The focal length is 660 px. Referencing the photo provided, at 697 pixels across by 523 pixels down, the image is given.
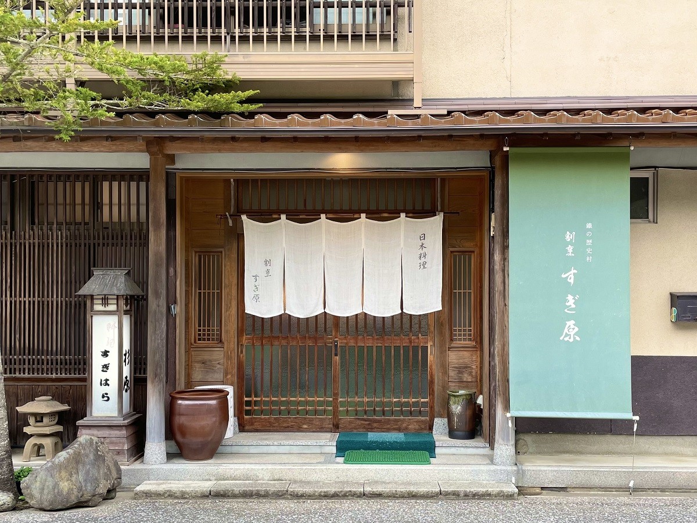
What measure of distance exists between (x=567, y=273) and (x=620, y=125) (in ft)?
5.30

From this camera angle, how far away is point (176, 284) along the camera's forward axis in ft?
27.2

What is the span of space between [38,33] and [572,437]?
27.6ft

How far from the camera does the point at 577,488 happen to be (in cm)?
727

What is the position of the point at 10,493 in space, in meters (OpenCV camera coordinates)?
(-3.36, 2.30, 6.57)

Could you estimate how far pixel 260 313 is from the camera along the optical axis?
850 cm

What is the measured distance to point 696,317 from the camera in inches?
312

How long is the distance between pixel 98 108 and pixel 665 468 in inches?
289

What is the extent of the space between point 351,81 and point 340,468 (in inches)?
184

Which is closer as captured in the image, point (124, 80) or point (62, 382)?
point (124, 80)

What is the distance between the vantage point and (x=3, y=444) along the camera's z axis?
6.58 metres

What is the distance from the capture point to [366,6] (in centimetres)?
827

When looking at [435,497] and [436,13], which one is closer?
[435,497]

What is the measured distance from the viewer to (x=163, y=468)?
7.35 m

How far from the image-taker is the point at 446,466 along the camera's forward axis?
24.1 ft

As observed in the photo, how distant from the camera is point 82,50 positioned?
6.37 metres

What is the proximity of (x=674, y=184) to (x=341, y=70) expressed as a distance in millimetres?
4295

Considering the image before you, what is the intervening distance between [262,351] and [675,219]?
550cm

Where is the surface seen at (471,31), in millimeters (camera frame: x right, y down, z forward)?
(1651, -3081, 8844)

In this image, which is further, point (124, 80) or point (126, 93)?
point (126, 93)

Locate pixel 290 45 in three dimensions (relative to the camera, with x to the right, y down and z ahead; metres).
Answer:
(-0.76, -2.80, 8.56)
